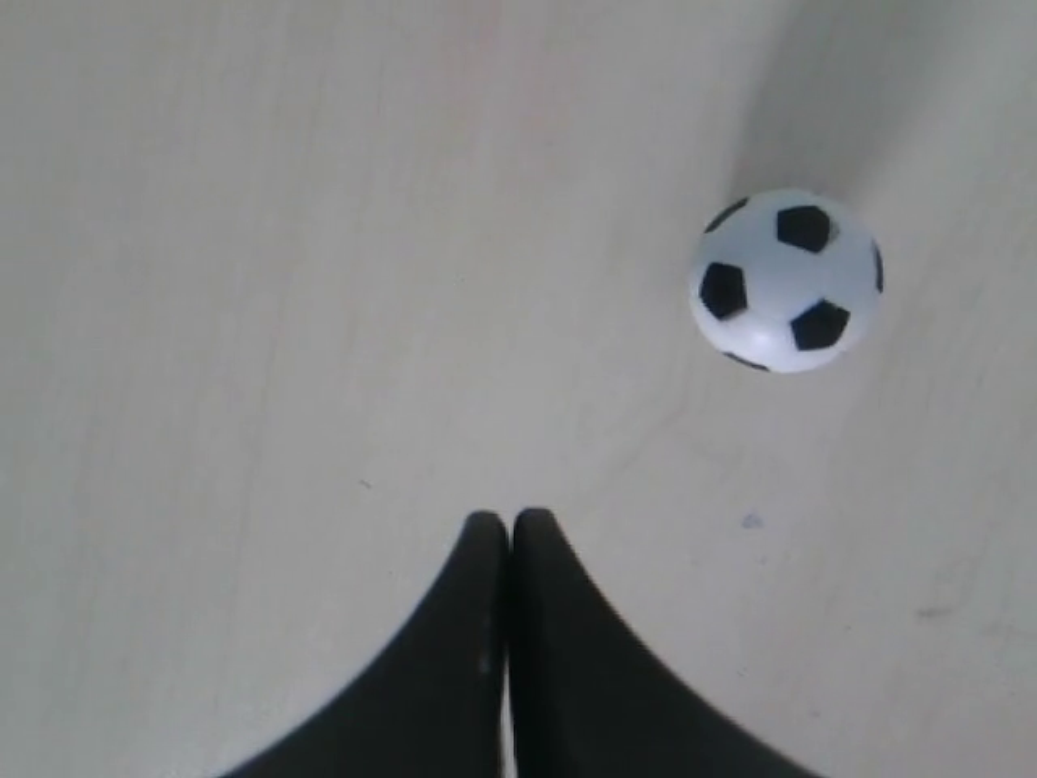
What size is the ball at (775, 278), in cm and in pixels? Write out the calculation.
Real span ≈ 3.3 cm
Edge pixels: (697, 252), (875, 311)
Span in pixels = sqrt((875 - 697)^2 + (311 - 252)^2) = 188 px
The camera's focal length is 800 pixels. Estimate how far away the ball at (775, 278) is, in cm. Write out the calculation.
Distance = focal length * real span / span in pixels = 800 * 3.3 / 188 = 14.0 cm
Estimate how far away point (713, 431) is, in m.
0.188
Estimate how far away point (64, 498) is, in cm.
20.0
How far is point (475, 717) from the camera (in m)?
0.067
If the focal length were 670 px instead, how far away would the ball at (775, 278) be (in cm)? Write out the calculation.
Distance = focal length * real span / span in pixels = 670 * 3.3 / 188 = 11.8 cm
